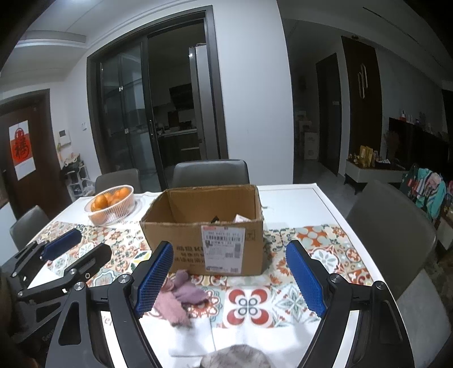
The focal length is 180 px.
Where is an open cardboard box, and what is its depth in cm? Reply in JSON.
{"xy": [204, 241], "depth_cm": 30.3}
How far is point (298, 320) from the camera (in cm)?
23.6
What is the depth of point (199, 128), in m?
1.675
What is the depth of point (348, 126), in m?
1.933
